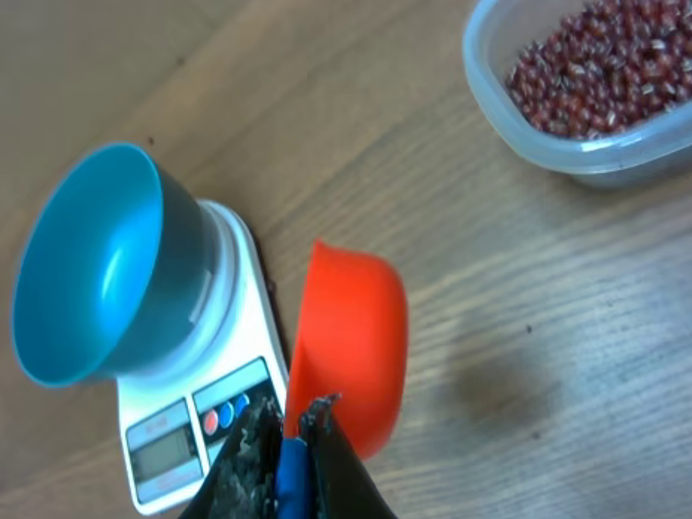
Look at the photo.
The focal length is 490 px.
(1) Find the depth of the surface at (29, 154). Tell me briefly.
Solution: I'd estimate 56.0 cm.
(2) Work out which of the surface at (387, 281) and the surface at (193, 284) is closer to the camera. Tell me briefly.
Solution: The surface at (387, 281), I think.
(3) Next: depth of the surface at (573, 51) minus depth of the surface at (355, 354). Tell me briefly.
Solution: Roughly 12.9 cm farther from the camera.
